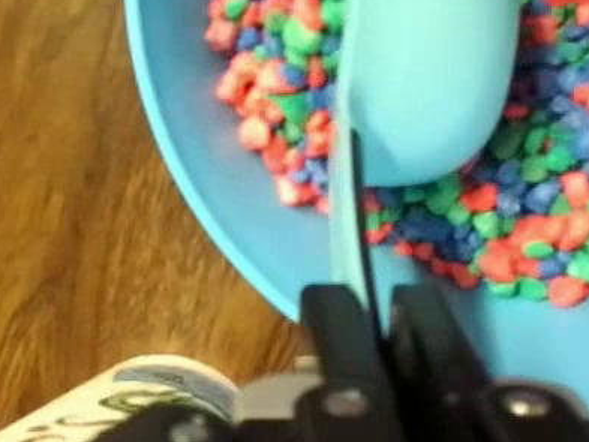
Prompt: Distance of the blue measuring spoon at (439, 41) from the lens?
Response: Somewhere near 8.5 in.

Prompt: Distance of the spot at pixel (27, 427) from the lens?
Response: Somewhere near 9.0 in.

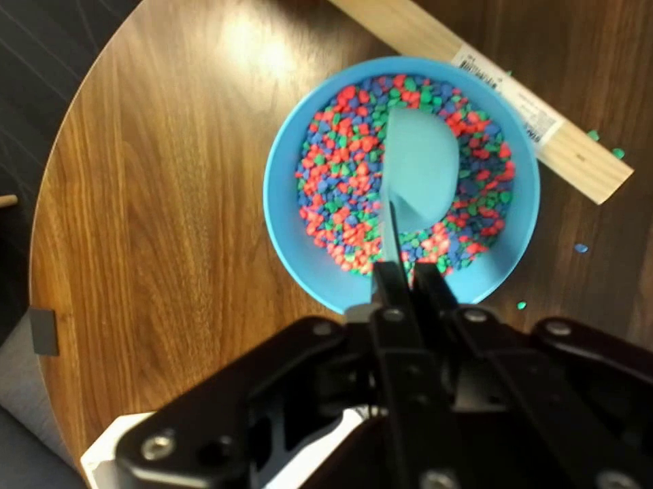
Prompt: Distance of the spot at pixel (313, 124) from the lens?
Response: Somewhere near 13.3 in.

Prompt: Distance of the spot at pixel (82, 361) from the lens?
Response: Somewhere near 18.8 in.

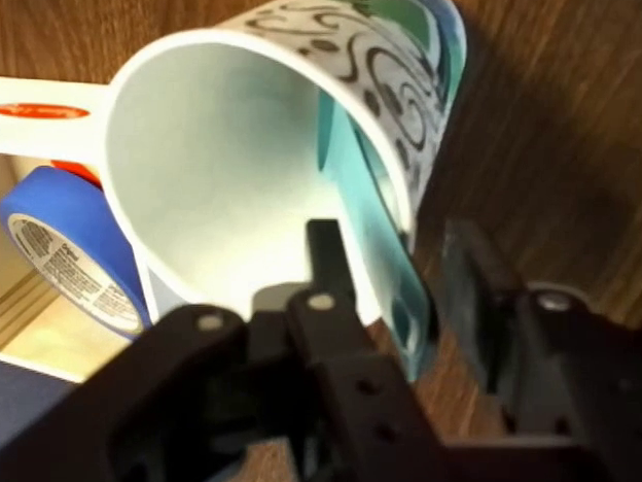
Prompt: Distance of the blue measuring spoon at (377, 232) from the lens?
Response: Somewhere near 7.0 in.

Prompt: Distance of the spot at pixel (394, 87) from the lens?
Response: Somewhere near 7.3 in.

